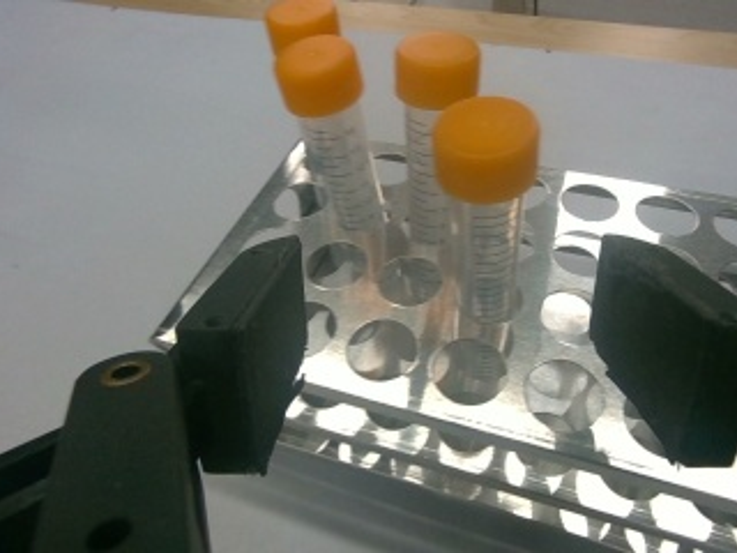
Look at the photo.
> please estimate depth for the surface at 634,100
Approx. 12.2 inches.
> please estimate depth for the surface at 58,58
Approx. 17.0 inches.
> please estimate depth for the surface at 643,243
Approx. 3.5 inches.
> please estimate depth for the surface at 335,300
Approx. 5.6 inches.
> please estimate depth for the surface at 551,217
Approx. 6.0 inches.
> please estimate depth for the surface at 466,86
Approx. 4.6 inches.
